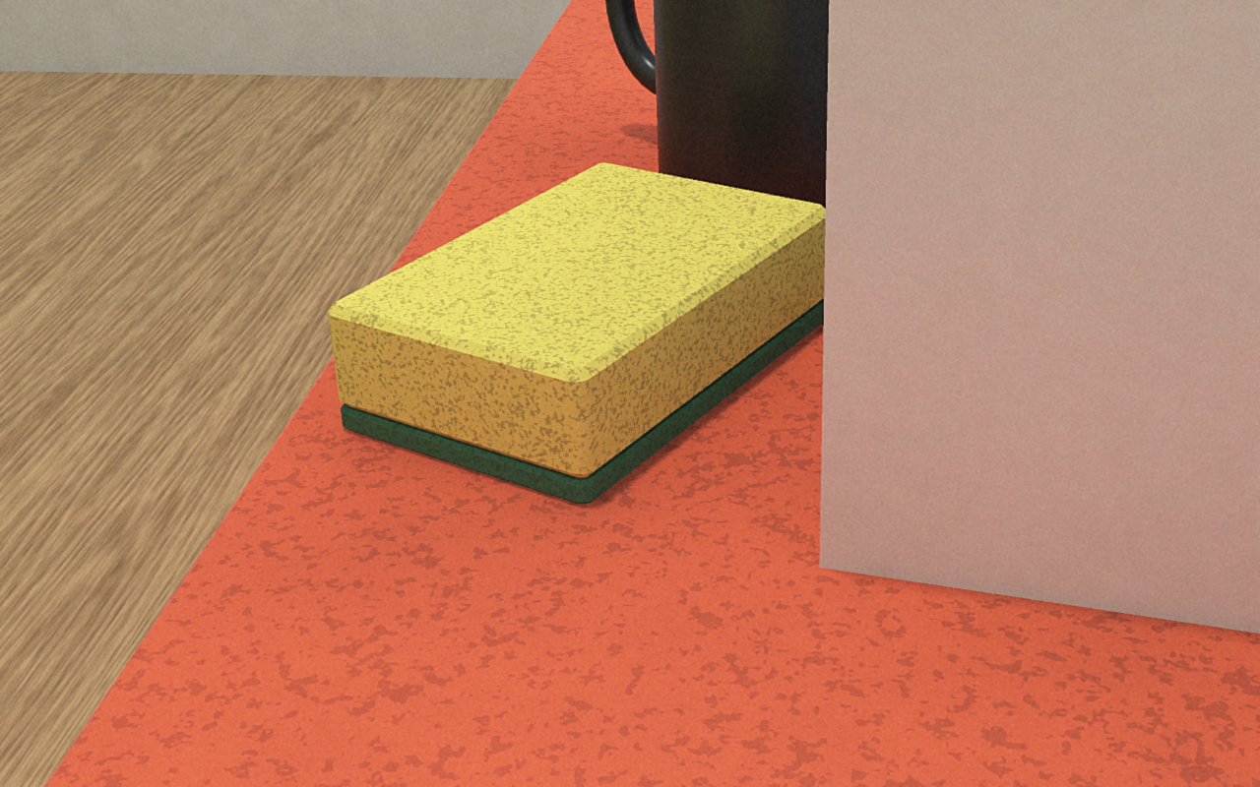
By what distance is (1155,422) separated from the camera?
0.303m

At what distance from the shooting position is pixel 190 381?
2.009m

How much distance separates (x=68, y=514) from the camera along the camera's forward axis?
5.725 ft

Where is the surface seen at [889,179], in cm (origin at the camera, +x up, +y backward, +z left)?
(3.8, -29.9, -4.6)

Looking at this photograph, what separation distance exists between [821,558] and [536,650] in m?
0.061

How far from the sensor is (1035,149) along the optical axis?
0.288m

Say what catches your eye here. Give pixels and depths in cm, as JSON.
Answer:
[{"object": "sponge", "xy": [580, 327], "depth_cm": 37.0}]

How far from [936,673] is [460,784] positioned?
0.291 feet

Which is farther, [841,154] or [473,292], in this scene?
[473,292]

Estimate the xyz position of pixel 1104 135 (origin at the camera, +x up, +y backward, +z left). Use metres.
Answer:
(0.043, -0.283, -0.079)

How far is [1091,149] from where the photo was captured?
28.5 cm

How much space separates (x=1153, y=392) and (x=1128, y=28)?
6.6 cm

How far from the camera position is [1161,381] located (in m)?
0.299

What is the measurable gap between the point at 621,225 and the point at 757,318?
1.68 inches

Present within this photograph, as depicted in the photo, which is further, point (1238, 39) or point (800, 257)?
point (800, 257)

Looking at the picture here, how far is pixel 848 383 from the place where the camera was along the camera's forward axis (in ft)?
1.049

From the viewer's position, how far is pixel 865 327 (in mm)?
313

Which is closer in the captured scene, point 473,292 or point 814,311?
point 473,292
